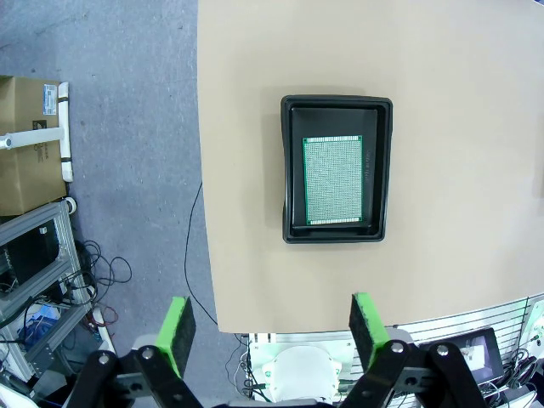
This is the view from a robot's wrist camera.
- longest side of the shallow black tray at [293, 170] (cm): 18.9
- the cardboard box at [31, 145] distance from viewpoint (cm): 101.0
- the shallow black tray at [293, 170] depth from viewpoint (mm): 402
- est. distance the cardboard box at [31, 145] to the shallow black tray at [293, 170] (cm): 125.1
